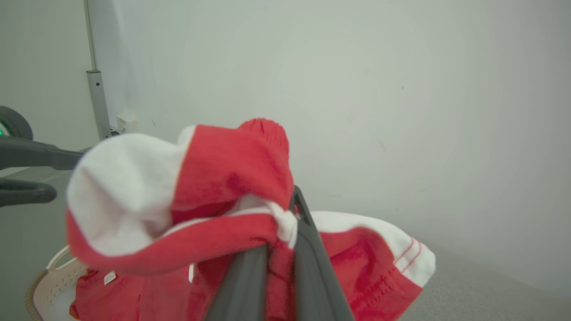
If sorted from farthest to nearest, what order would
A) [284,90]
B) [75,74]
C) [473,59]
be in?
1. [75,74]
2. [284,90]
3. [473,59]

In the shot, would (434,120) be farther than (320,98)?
No

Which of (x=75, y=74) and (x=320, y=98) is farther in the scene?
(x=75, y=74)

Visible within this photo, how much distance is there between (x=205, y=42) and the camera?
578mm

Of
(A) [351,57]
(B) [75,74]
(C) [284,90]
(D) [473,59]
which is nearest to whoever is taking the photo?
(D) [473,59]

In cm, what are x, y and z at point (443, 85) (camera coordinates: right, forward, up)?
(27.7, 36.9, 16.0)

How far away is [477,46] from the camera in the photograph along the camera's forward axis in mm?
327

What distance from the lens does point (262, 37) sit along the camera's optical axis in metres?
0.50

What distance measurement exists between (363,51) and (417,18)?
0.10 meters

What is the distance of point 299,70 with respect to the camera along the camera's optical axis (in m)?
0.48

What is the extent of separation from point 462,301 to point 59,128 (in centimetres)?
116.3

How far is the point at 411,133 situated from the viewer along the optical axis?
1.371 feet

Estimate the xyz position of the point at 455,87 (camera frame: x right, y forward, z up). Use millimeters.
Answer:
(294, 361, 153)

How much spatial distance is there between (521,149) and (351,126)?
0.951ft

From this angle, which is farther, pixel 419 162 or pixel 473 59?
pixel 419 162

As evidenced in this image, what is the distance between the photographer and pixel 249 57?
0.53 m

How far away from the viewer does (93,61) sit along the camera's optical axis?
0.71 metres

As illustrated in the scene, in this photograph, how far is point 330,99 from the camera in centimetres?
46.8

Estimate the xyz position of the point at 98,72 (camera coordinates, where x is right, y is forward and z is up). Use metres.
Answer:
(-0.656, 0.738, 0.369)

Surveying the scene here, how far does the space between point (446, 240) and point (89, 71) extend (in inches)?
45.58

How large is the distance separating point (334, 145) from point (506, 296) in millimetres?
421

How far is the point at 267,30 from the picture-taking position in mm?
489

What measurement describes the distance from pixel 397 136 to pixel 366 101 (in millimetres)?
92
